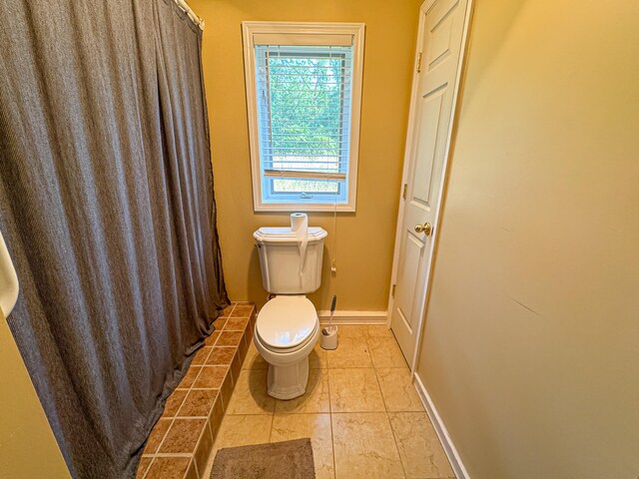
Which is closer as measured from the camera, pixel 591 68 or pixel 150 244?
pixel 591 68

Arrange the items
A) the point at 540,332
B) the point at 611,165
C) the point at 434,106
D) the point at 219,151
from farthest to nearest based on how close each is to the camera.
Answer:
the point at 219,151, the point at 434,106, the point at 540,332, the point at 611,165

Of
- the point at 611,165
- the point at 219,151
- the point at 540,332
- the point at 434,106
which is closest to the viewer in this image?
the point at 611,165

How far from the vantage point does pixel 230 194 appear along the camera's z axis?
175 cm

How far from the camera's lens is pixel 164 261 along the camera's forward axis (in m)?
1.17

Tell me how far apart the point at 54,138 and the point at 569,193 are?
1320 mm

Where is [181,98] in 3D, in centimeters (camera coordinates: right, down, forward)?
(-70, -71, 127)

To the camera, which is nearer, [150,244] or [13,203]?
[13,203]

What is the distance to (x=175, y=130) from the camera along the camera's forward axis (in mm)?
1221

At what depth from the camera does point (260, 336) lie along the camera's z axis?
1.26 meters

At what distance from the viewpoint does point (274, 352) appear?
3.98 ft

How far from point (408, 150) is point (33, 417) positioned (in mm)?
1807

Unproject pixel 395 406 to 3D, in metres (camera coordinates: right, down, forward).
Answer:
(0.41, 0.91, 1.37)

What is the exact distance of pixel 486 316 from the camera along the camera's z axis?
2.95 ft

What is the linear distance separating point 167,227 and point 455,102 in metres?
1.38

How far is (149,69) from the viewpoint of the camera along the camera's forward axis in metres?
1.03

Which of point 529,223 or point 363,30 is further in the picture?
point 363,30

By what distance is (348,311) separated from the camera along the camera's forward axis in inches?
79.3

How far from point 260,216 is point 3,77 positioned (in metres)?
1.29

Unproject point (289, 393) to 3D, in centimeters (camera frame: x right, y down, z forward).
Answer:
(-17, 85, 140)

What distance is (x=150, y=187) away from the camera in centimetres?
108

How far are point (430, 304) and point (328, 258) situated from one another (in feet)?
2.58

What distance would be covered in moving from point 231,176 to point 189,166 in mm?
372
